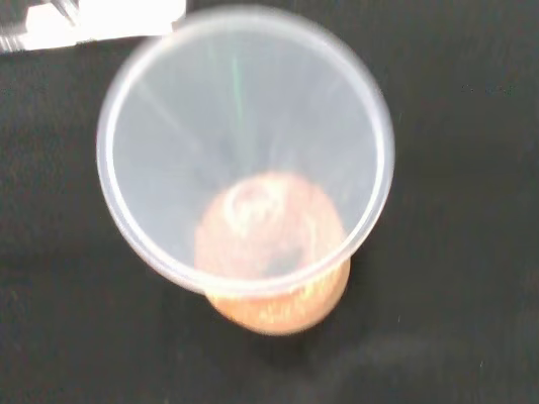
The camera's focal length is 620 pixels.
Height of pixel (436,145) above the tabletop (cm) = 0.0
